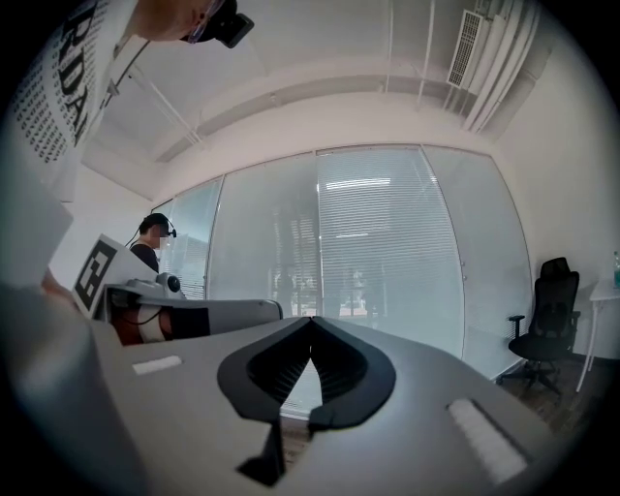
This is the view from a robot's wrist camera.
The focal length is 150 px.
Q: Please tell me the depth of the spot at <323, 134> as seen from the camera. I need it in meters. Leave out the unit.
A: 1.349
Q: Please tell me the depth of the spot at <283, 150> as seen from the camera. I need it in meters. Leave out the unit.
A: 1.395
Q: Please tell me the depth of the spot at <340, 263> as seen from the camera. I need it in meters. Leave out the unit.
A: 1.038
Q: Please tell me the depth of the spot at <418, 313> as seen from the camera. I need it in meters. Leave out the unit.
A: 0.842
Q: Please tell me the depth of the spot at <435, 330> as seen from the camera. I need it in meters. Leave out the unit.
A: 0.775
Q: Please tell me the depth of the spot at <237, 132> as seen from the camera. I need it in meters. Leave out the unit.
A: 1.683
